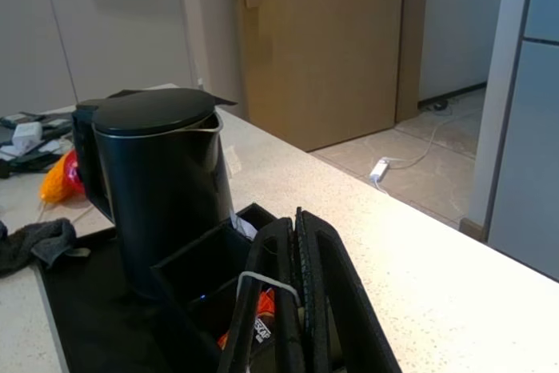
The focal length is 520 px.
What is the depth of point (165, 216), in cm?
49.0
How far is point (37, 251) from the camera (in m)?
0.61
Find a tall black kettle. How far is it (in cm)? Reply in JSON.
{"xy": [145, 133], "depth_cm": 44.8}
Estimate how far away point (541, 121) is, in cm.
144.5
